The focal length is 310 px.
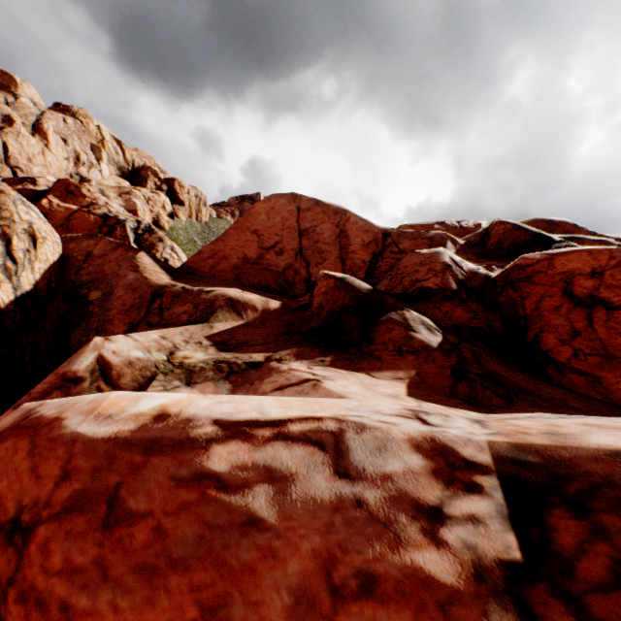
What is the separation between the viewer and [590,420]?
479 cm

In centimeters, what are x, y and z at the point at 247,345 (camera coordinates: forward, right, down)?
(1163, -234, 133)

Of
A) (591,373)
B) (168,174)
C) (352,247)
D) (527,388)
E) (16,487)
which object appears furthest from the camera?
(168,174)

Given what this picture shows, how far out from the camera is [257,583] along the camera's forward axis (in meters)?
2.70

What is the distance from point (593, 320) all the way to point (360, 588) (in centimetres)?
1283

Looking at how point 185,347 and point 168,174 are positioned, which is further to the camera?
point 168,174

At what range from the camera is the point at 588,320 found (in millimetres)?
11008

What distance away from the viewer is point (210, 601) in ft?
8.83

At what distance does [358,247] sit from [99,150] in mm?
38899

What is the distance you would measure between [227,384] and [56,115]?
4128cm

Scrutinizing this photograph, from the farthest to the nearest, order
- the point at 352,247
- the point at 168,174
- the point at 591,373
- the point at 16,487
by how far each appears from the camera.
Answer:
the point at 168,174 > the point at 352,247 > the point at 591,373 > the point at 16,487

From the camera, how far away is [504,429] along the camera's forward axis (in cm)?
469

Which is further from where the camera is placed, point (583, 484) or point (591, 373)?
point (591, 373)

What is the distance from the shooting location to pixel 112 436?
3256 mm

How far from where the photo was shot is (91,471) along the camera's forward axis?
123 inches

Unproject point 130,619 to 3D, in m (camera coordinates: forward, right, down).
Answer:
(2.71, -1.57, 2.69)

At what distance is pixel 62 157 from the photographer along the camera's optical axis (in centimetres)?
3050

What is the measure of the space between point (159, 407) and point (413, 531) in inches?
129

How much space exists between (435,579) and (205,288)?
14.5 metres

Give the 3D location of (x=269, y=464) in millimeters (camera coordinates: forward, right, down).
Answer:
(3309, -439, 1639)

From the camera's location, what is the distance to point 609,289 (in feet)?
35.5

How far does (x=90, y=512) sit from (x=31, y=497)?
31.8 inches

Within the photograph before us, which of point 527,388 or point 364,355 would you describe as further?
point 364,355
